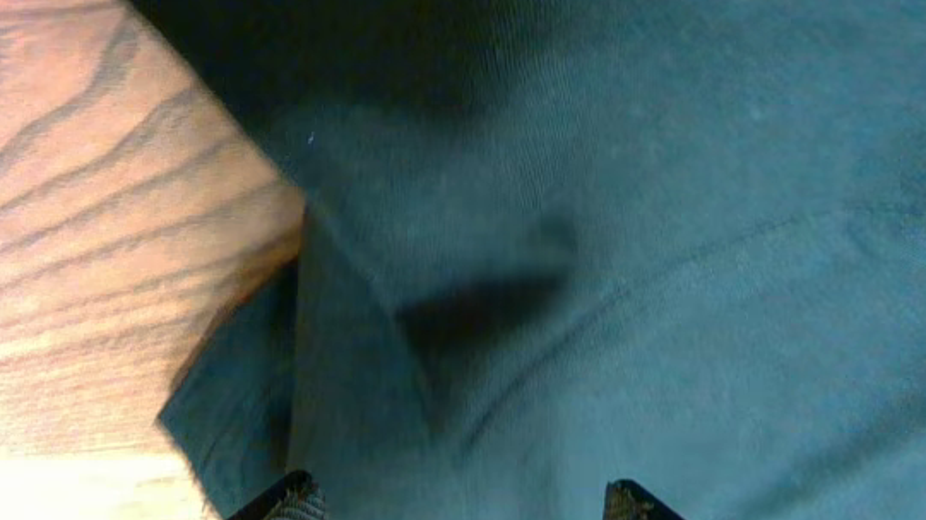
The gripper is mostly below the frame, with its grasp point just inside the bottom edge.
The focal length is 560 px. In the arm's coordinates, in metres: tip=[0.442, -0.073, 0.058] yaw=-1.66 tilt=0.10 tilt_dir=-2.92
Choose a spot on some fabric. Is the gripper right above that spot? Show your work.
Fabric: at (654, 262)
Going straight down, the gripper lands at: (454, 300)
Offset right in the picture ≈ 0.052 m
Offset up in the picture ≈ 0.013 m
Picture right, in the arm's axes = (cos(yaw), sin(yaw)) = (cos(-1.66), sin(-1.66)) = (-0.089, -0.996)
Picture up, in the arm's axes = (-sin(yaw), cos(yaw)) = (0.996, -0.089)
Move = offset right × picture right + offset up × picture up = 0.052 × (-0.089, -0.996) + 0.013 × (0.996, -0.089) = (0.008, -0.053) m
New position = tip + move = (0.442, -0.073) + (0.008, -0.053) = (0.450, -0.126) m
Length of the move = √(0.008² + (-0.053)²) = 0.054 m
Lined up (within 0.02 m)? 0.054 ≥ 0.02, so no
